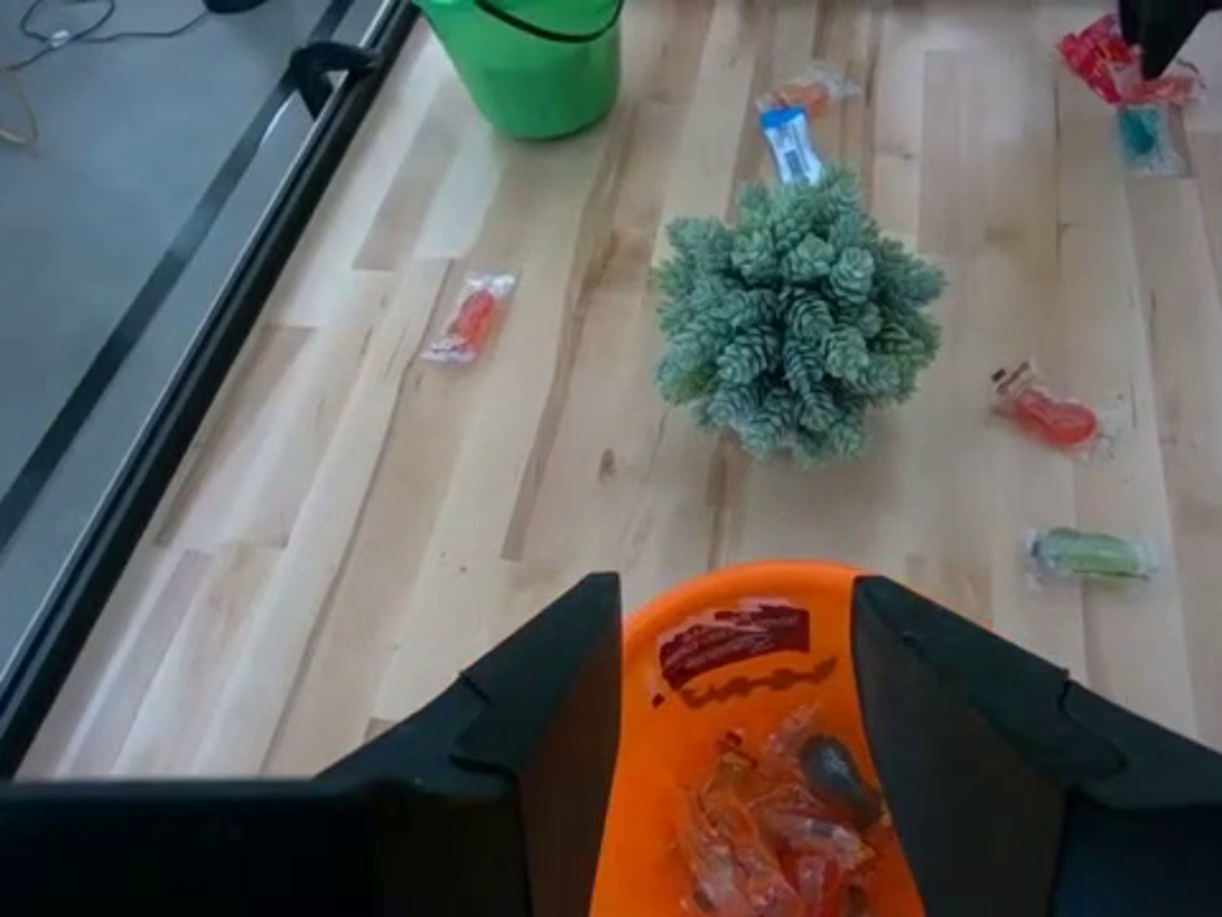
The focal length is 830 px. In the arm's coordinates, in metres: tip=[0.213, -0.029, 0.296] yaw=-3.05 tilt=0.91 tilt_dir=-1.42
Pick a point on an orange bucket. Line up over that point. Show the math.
Orange bucket: pixel (734, 640)
Going straight down, the gripper lands at: (742, 858)
Gap right in the picture ≈ 0.000 m
Gap up in the picture ≈ 0.072 m
Picture right, in the arm's axes = (cos(yaw), sin(yaw)) = (cos(-3.05), sin(-3.05)) = (-0.996, -0.091)
Picture up, in the arm's axes = (-sin(yaw), cos(yaw)) = (0.091, -0.996)
Move = gap right × picture right + gap up × picture up = 0.000 × (-0.996, -0.091) + 0.072 × (0.091, -0.996) = (0.007, -0.072) m
Goal = tip + move = (0.213, -0.029) + (0.007, -0.072) = (0.220, -0.101) m
Distance to move = √(0.007² + (-0.072)²) = 0.072 m
Lined up already (within 0.02 m)? 0.072 ≥ 0.02, so no
